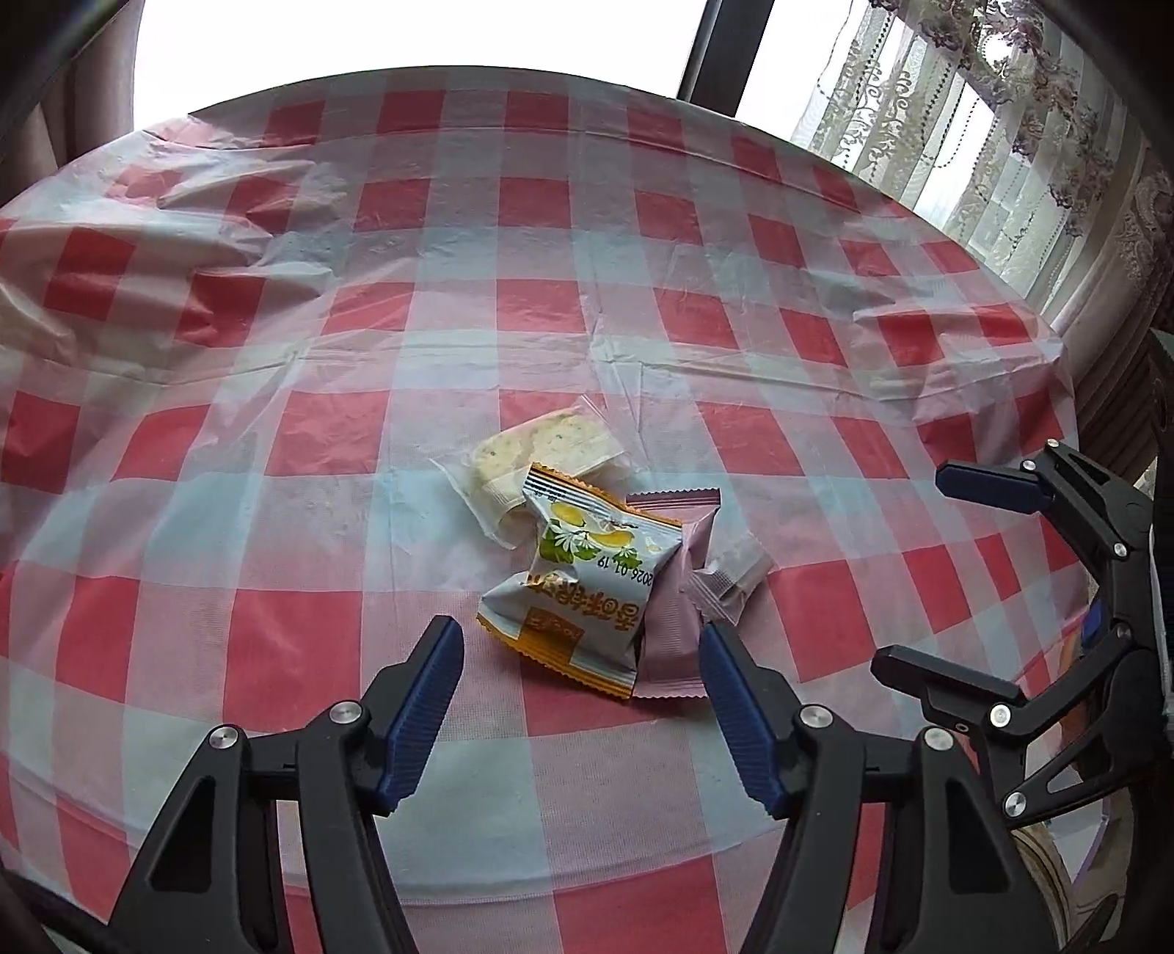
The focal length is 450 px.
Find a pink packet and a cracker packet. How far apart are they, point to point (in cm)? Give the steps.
Pink packet: at (666, 674), depth ≈ 14.8 cm
Cracker packet: at (572, 614), depth ≈ 14.4 cm
Gap in the image plane ≈ 4.0 cm
Depth gap = 14.8 − 14.4 = 0.4 cm
Distance = √(gap in the image plane² + depth gap²) = √(4.0² + 0.4²) = 4.0 cm
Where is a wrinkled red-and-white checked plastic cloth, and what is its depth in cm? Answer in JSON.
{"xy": [275, 299], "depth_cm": 23.0}
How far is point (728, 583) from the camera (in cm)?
15.1
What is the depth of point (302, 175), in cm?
24.0
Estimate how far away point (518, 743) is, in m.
0.13
